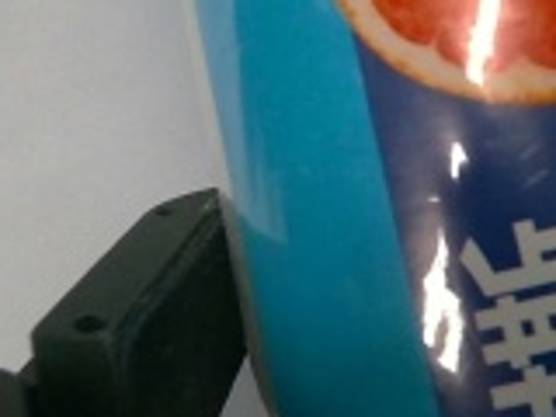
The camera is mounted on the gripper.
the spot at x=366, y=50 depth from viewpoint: 5.3 cm
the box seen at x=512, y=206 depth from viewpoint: 5.0 cm
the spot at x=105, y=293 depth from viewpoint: 7.3 cm
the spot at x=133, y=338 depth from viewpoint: 6.7 cm
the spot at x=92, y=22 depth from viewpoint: 12.6 cm
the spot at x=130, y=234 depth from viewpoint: 8.5 cm
